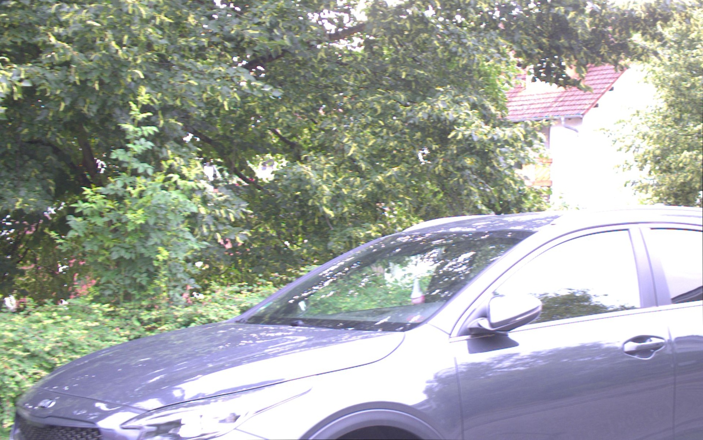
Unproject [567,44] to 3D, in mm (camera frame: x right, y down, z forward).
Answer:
(1810, -1407, 10413)

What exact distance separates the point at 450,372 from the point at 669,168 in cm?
1520

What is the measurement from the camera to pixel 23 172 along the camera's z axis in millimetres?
8771

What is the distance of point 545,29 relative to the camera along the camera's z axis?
34.7ft

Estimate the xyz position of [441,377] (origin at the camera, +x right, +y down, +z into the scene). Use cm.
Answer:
(33, 58, 453)

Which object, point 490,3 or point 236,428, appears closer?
point 236,428

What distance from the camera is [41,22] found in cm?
833

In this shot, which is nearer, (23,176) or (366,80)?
(23,176)

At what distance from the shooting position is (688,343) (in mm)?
5175

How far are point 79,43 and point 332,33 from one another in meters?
2.32

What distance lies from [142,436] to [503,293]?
1489 millimetres

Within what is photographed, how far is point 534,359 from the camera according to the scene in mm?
4752

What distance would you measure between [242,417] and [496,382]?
1.02 metres

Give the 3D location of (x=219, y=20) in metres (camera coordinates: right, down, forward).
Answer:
(-0.96, -1.43, 9.29)

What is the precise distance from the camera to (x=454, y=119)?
30.4ft

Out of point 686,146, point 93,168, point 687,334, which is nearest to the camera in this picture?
point 687,334

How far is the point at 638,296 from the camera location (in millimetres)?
5257

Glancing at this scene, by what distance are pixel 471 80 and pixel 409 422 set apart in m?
6.55

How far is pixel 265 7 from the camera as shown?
9.36m

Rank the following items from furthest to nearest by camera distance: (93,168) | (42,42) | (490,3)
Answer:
(93,168)
(490,3)
(42,42)

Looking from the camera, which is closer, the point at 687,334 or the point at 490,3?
the point at 687,334

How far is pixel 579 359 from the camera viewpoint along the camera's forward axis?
4858 mm

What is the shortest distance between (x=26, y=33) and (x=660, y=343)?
16.5 feet
